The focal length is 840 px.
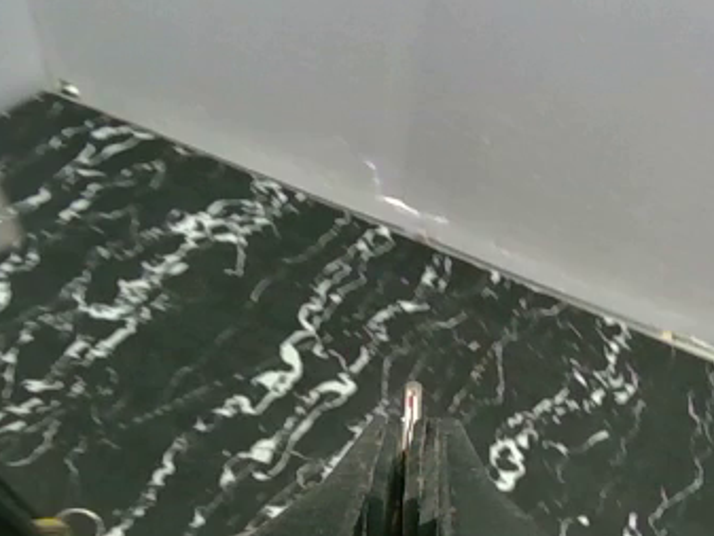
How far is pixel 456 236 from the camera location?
0.720 metres

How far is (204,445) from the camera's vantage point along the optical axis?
0.541m

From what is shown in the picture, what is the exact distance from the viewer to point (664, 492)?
527 mm

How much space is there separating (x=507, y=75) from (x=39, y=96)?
468 millimetres

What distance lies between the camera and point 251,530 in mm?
494

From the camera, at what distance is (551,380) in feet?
1.967

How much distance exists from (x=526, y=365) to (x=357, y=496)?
0.529 m

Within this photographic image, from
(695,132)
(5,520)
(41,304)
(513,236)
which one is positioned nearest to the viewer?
(5,520)

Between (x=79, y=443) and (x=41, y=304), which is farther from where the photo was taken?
(x=41, y=304)

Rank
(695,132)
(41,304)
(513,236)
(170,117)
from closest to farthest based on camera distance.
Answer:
(695,132) < (41,304) < (513,236) < (170,117)

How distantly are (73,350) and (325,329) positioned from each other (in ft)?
0.575

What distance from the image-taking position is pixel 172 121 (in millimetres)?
821

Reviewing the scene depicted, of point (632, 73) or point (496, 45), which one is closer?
point (632, 73)

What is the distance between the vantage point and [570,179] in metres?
0.656

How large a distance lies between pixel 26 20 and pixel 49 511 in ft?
1.741

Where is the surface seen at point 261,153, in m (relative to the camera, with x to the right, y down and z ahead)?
(-0.085, -0.103, 0.789)

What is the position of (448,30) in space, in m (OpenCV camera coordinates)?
(0.071, -0.180, 0.647)

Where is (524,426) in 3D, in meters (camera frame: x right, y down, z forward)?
(0.117, 0.110, 0.566)

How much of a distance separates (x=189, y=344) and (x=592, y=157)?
33.3 centimetres

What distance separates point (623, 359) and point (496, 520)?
565 mm

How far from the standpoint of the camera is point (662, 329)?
2.133 ft

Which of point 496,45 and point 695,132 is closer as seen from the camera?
point 695,132

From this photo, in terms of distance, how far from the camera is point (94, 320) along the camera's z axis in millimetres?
622
